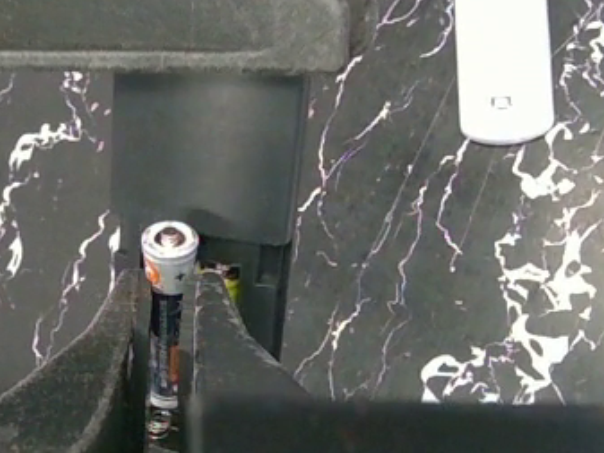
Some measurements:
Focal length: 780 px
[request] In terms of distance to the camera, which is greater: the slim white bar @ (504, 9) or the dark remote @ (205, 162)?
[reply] the slim white bar
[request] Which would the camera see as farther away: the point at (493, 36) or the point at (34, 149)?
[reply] the point at (34, 149)
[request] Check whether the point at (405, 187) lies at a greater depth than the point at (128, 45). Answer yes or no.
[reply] yes
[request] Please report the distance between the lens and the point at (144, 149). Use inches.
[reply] 5.8 inches
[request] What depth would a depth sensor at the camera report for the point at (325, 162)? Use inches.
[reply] 17.9 inches
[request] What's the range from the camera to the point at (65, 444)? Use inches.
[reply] 2.7 inches
